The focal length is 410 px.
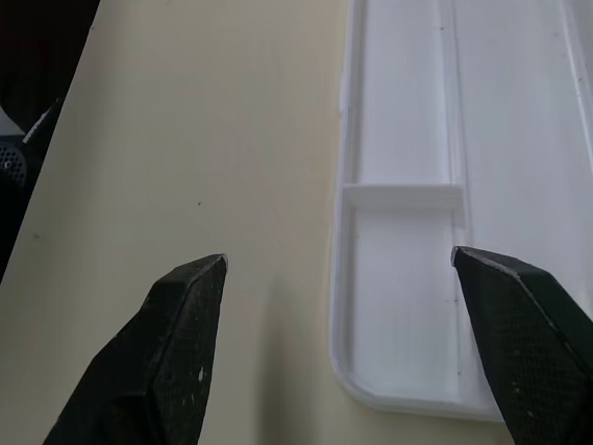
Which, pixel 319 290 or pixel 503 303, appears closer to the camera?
pixel 503 303

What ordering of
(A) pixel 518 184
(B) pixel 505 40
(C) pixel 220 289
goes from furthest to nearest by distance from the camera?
1. (B) pixel 505 40
2. (A) pixel 518 184
3. (C) pixel 220 289

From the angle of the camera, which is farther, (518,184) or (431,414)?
(518,184)

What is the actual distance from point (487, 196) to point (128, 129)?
0.143 m

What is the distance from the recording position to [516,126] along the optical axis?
0.451 ft

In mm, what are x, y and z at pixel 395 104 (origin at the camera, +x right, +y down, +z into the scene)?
(37, -43, 151)

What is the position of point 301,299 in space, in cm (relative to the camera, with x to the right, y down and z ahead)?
(0.2, 2.5, 13.2)

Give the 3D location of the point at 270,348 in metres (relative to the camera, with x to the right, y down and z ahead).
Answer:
(-0.008, 0.039, 0.127)

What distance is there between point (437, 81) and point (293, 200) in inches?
2.74

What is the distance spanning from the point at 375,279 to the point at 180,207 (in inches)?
3.00

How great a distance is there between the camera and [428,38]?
0.525 feet

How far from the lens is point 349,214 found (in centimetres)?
13.1

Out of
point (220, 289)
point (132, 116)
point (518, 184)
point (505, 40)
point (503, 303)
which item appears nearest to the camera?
point (503, 303)

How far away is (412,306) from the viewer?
122mm

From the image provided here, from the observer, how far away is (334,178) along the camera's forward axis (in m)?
0.145

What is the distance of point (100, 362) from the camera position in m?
0.063

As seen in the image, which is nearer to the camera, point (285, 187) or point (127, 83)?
point (285, 187)

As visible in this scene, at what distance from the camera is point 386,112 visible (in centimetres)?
15.1

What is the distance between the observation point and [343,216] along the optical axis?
0.129 m

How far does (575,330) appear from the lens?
0.063 metres

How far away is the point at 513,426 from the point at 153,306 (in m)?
0.069

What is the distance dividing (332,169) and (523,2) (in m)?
0.102

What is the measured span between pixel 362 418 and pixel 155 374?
2.93 inches
